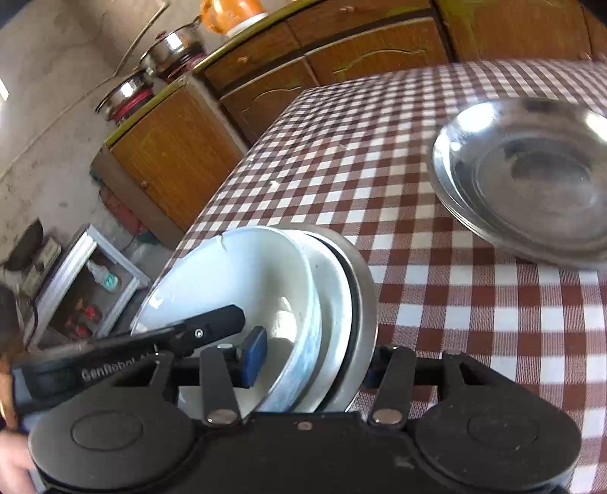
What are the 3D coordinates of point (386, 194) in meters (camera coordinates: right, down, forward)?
(0.073, -0.064, 0.240)

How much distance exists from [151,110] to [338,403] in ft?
3.480

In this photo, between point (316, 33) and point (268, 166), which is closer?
point (268, 166)

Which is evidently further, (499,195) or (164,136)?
(164,136)

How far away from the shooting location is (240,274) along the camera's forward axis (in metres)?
0.167

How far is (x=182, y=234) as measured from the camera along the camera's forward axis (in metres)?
1.138

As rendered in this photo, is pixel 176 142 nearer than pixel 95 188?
Yes

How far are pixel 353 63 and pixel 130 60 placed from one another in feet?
5.477

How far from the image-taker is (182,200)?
3.353 feet

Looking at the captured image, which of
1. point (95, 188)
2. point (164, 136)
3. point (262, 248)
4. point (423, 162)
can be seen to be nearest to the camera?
point (262, 248)

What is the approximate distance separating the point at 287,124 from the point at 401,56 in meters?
0.376

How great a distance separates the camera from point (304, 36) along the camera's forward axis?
56.6cm

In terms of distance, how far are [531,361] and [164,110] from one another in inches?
42.86

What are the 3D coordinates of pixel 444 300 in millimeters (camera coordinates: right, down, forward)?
(86, 21, 159)

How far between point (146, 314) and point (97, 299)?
52.27 inches

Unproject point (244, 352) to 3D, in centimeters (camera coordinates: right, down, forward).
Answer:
(-2.3, 3.3, 10.3)

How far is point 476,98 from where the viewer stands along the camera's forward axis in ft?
0.873

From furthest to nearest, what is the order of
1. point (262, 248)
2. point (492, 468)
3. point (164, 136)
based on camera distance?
point (164, 136) > point (262, 248) > point (492, 468)

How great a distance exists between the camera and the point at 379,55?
54.5 centimetres

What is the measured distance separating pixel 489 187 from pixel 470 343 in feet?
0.419

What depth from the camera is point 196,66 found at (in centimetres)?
73.4

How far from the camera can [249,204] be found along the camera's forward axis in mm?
341

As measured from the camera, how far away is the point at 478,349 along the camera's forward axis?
13.0cm
